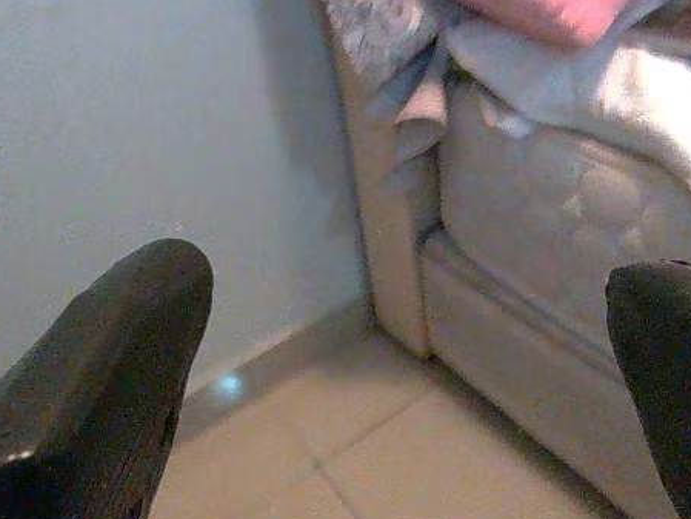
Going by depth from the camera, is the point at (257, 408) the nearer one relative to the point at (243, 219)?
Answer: No
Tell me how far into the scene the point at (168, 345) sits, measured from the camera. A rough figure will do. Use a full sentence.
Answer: The range from the camera to the point at (168, 345) is 3 inches.
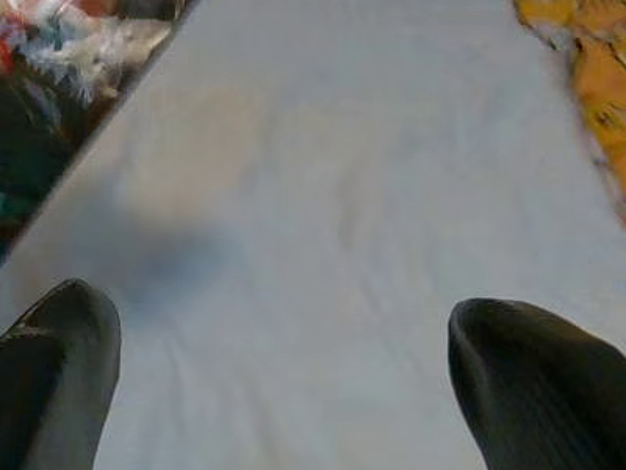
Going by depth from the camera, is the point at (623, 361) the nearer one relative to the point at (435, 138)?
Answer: Yes
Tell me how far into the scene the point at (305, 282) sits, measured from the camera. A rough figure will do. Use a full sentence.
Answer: The range from the camera to the point at (305, 282) is 13 inches.
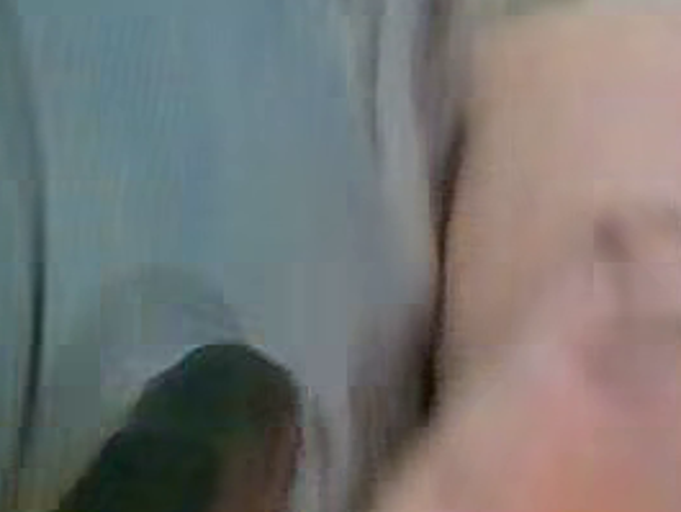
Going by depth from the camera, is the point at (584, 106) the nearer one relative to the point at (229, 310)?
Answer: No
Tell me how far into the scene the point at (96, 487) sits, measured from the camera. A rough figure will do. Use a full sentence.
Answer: The range from the camera to the point at (96, 487) is 3 inches.
